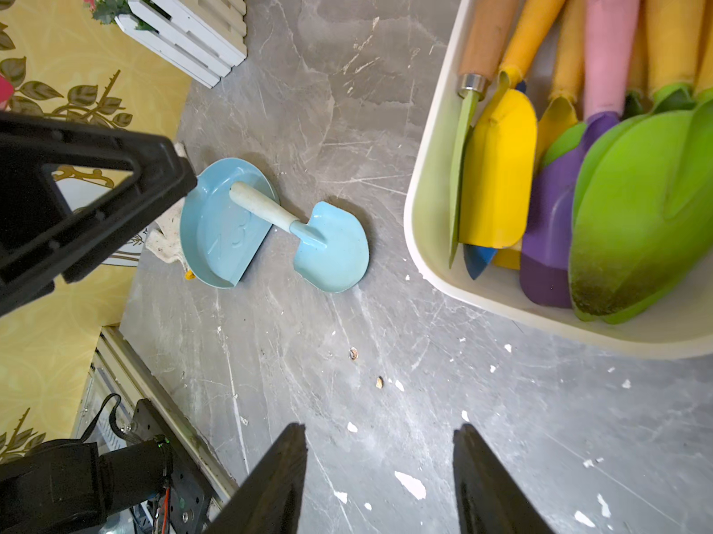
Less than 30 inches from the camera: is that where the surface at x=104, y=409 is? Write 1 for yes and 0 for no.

1

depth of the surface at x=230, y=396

Approximately 36.4 centimeters.

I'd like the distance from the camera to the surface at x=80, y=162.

Approximately 11.3 centimeters.

